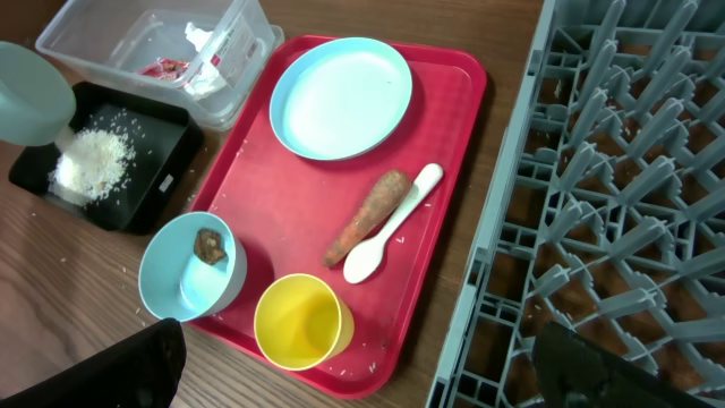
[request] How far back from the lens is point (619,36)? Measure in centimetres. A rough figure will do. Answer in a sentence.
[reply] The range from the camera to point (619,36) is 40 centimeters.
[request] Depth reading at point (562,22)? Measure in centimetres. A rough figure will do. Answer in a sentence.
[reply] Point (562,22) appears at a camera distance of 42 centimeters.
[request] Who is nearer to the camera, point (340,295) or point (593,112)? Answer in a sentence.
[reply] Checking point (340,295) against point (593,112), the one with less depth is point (593,112).
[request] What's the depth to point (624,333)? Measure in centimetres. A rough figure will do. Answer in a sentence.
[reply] Point (624,333) has a depth from the camera of 30 centimeters.
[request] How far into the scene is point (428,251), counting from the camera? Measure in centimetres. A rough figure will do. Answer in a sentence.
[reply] As far as I can tell, point (428,251) is 36 centimeters from the camera.
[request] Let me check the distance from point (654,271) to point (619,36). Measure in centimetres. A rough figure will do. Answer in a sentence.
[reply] A straight line from point (654,271) to point (619,36) would be 26 centimeters long.
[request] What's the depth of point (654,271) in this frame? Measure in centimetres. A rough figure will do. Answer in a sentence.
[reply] The photo places point (654,271) at a depth of 32 centimeters.
